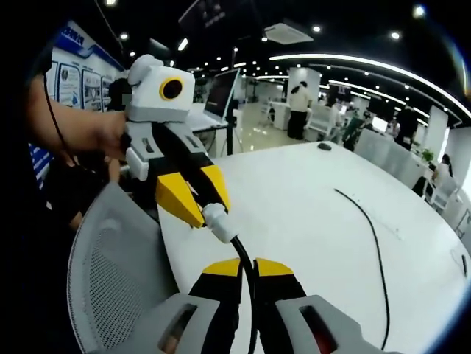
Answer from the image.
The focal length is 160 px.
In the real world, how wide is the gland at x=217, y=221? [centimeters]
The true width of the gland at x=217, y=221 is 1.7 cm.

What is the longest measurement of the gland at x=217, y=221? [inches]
At full length, the gland at x=217, y=221 measures close to 1.2 in.

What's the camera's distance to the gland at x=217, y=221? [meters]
From the viewpoint of this photo, the gland at x=217, y=221 is 0.108 m away.

